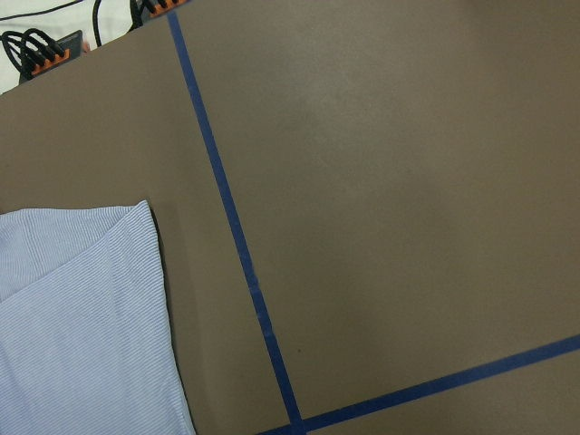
Depth of pixel [374, 147] from the viewer? Answer in meters. No need to be exact.
0.36
Range to pixel [4, 390]? Answer in meters. No need to be exact.
0.39
Tell me how far into the scene pixel [312, 201] sits, measured from the camera. Answer in meters. No need to be exact.
0.36
